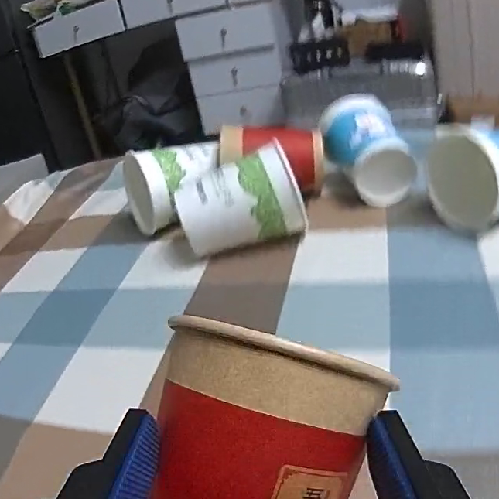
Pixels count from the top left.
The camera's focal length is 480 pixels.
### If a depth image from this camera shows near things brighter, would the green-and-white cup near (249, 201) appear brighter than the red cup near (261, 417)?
no

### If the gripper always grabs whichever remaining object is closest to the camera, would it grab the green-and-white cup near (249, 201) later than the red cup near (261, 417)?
yes

